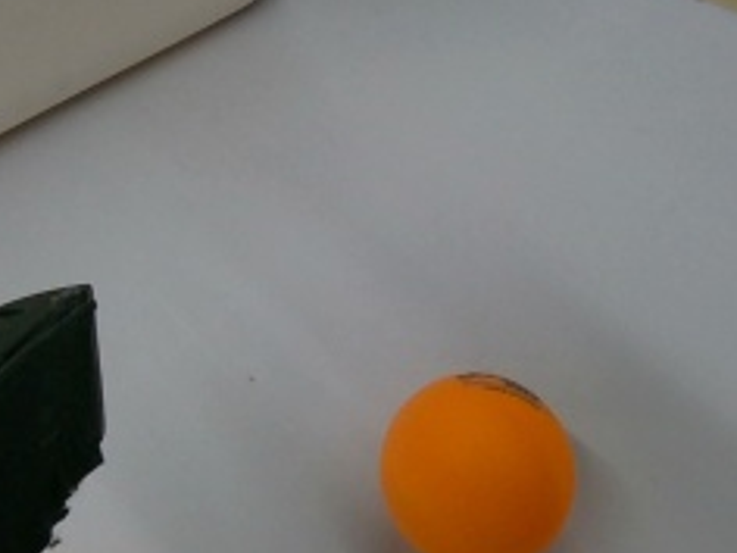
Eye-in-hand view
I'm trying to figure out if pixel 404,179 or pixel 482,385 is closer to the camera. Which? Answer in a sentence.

Pixel 482,385 is nearer.

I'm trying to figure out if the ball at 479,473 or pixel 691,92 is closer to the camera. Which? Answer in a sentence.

The ball at 479,473 is nearer.

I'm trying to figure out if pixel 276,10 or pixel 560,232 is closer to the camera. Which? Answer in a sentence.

Pixel 560,232 is nearer.

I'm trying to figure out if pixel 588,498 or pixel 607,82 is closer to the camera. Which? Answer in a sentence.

Pixel 588,498 is nearer.

